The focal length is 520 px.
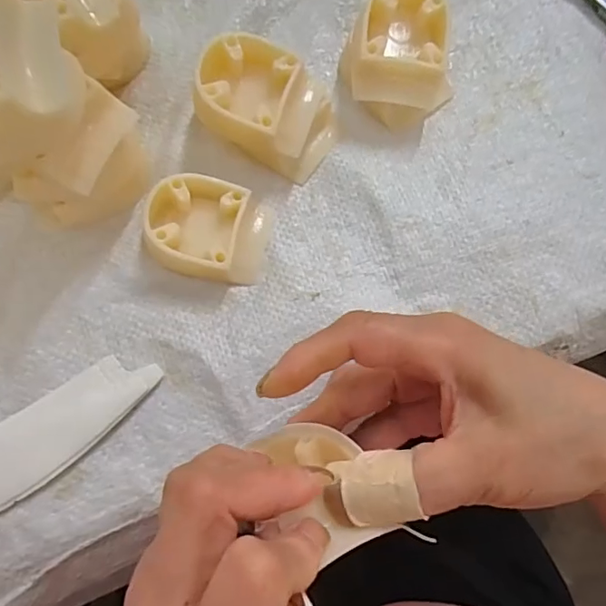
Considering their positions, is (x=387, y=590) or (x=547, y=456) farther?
(x=387, y=590)

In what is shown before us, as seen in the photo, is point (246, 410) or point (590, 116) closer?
point (246, 410)

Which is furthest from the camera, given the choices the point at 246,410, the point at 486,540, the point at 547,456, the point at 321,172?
the point at 486,540

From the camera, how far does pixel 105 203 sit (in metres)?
0.263

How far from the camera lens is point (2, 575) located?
0.234m

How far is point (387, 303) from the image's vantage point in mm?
265

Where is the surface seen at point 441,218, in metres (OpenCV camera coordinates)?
(0.074, -0.045, 0.274)

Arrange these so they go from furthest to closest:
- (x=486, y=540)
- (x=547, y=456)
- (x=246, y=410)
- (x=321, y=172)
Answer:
(x=486, y=540) > (x=321, y=172) > (x=246, y=410) > (x=547, y=456)

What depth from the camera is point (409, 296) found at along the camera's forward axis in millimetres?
267

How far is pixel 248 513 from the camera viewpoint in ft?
0.501

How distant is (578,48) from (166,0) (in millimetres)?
245

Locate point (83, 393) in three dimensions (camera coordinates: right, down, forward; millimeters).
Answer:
(-105, 43, 246)

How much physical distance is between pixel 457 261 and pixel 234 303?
0.118 m

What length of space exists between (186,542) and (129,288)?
153 millimetres

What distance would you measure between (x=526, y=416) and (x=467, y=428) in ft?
0.062

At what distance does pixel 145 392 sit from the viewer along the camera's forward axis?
24.7 cm

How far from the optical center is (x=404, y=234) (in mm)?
272

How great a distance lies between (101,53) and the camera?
248 mm

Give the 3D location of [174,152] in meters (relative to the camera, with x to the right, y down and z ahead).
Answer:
(-0.070, -0.082, 0.280)

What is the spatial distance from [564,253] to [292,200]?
147 mm

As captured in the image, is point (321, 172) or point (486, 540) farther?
point (486, 540)

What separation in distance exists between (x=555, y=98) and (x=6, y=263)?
0.315 m

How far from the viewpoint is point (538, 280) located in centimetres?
26.8
